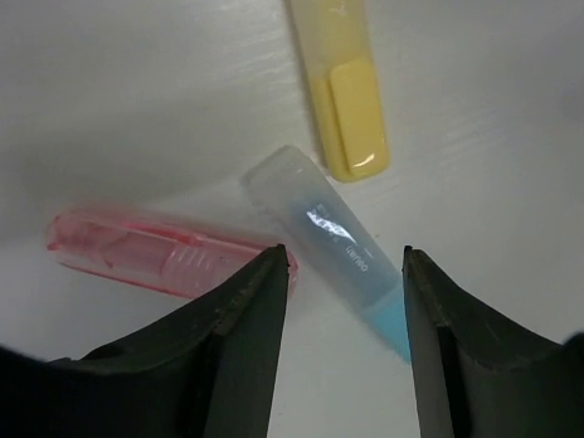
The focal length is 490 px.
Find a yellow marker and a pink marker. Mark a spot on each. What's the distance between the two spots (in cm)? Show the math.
Yellow marker: pixel (330, 34), depth ~ 15.6 cm
Pink marker: pixel (149, 253), depth ~ 16.7 cm
Offset across the image ~ 9.4 cm
Depth offset = 16.7 - 15.6 = 1.1 cm
Straight-line distance = sqrt(offset across the image**2 + depth offset**2) = sqrt(9.4**2 + 1.1**2) = 9.5 cm
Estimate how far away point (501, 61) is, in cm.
19.7
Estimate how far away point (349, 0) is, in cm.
15.8
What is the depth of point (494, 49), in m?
0.194
